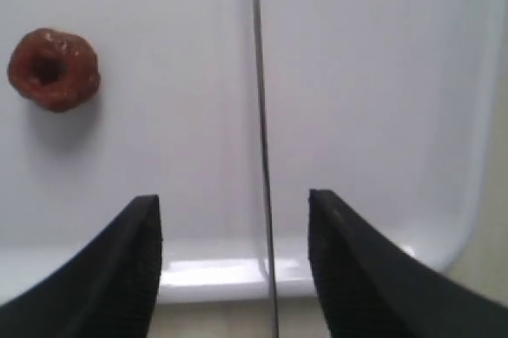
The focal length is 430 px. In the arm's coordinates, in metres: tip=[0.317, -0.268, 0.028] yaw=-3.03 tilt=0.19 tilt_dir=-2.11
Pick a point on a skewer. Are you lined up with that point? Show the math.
Skewer: pixel (261, 95)
Where the gripper would land: (221, 179)
Offset right in the image ≈ 0.014 m
Offset up in the image ≈ 0.031 m
Image right, in the arm's axes = (cos(yaw), sin(yaw)) = (cos(-3.03), sin(-3.03)) = (-0.994, -0.111)
Image up, in the arm's axes = (-sin(yaw), cos(yaw)) = (0.111, -0.994)
Move = offset right × image right + offset up × image up = 0.014 × (-0.994, -0.111) + 0.031 × (0.111, -0.994) = (-0.010, -0.032) m
Goal = tip + move = (0.317, -0.268) + (-0.010, -0.032) = (0.307, -0.300) m
Distance to move = √((-0.010)² + (-0.032)²) = 0.034 m
Lined up (within 0.02 m)? 0.034 ≥ 0.02, so no
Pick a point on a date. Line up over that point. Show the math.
Date: pixel (53, 69)
Where the gripper would land: (221, 179)
Offset right in the image ≈ -0.051 m
Offset up in the image ≈ 0.042 m
Image right, in the arm's axes = (cos(yaw), sin(yaw)) = (cos(-3.03), sin(-3.03)) = (-0.994, -0.111)
Image up, in the arm's axes = (-sin(yaw), cos(yaw)) = (0.111, -0.994)
Move = offset right × image right + offset up × image up = -0.051 × (-0.994, -0.111) + 0.042 × (0.111, -0.994) = (0.055, -0.036) m
Goal = tip + move = (0.317, -0.268) + (0.055, -0.036) = (0.372, -0.304) m
Distance to move = √(0.055² + (-0.036)²) = 0.066 m
Already lined up (within 0.02 m)? 0.066 ≥ 0.02, so no
